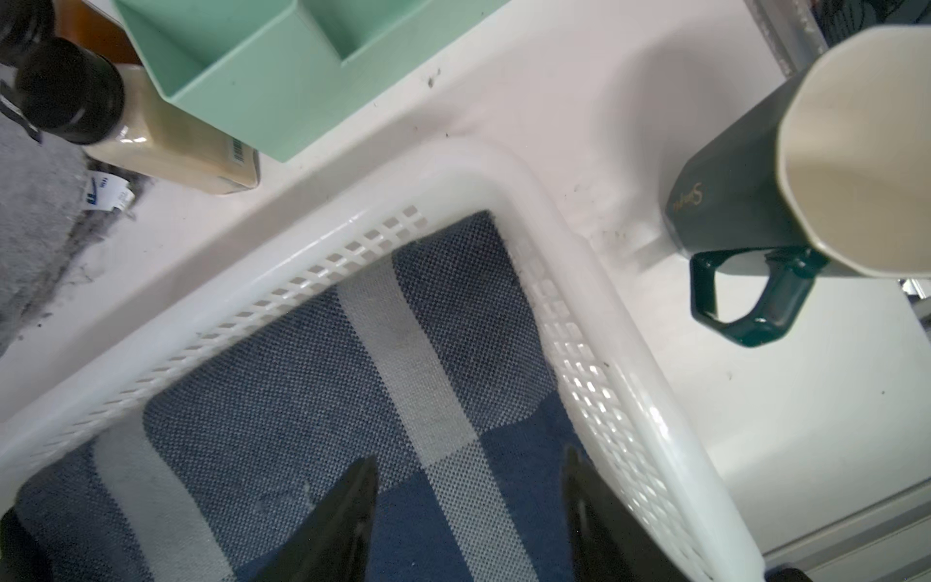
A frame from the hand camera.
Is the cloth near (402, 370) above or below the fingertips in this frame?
Above
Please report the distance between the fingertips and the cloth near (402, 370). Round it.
About 0.08 metres
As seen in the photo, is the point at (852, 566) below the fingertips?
Yes
